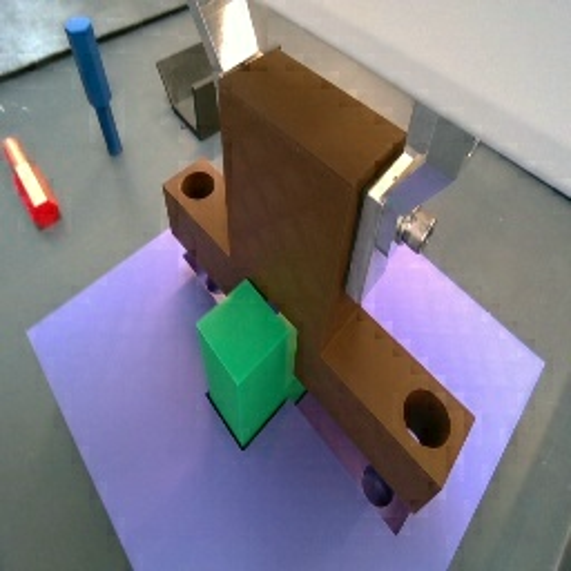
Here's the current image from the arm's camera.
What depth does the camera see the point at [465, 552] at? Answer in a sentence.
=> Looking through the camera, the point at [465, 552] is about 215 mm away.
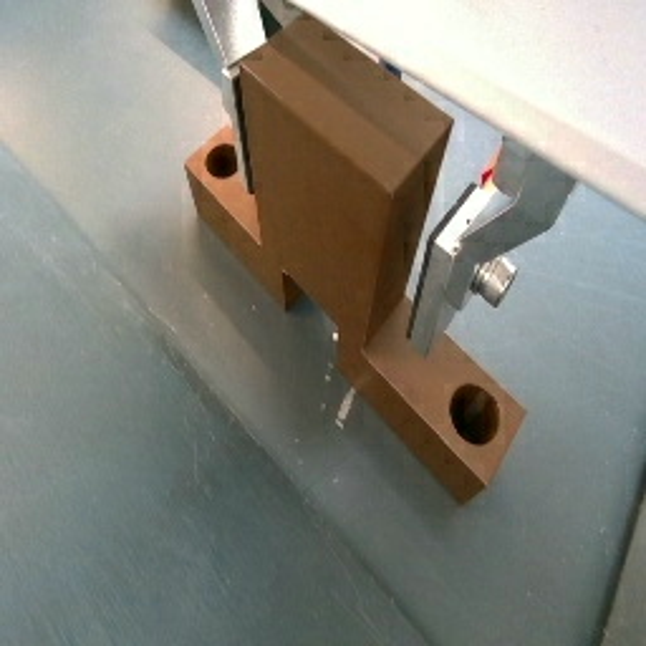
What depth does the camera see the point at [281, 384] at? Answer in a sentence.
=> Looking through the camera, the point at [281, 384] is about 191 mm away.
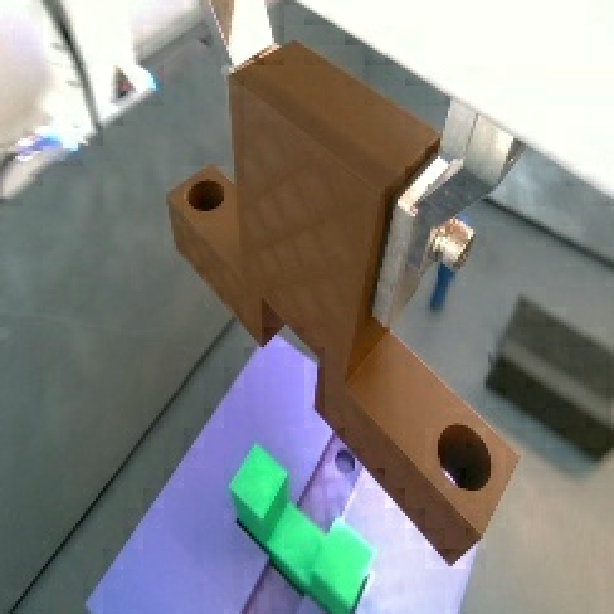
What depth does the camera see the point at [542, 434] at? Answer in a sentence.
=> Looking through the camera, the point at [542, 434] is about 413 mm away.
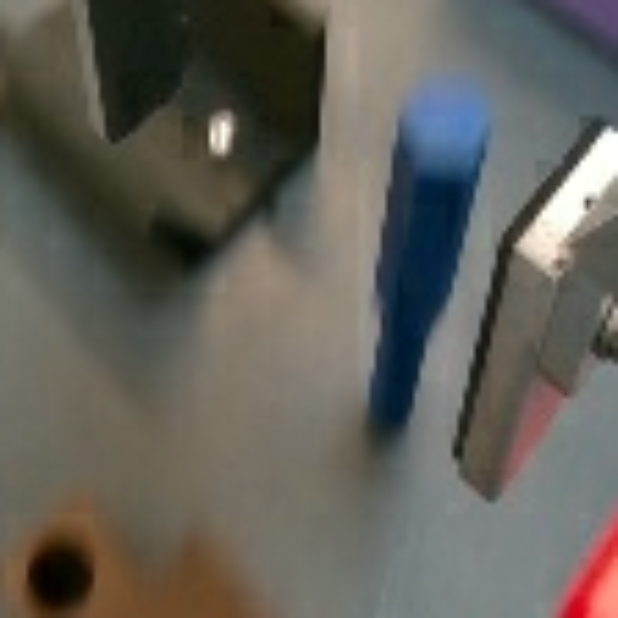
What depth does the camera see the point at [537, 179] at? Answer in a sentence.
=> Looking through the camera, the point at [537, 179] is about 351 mm away.
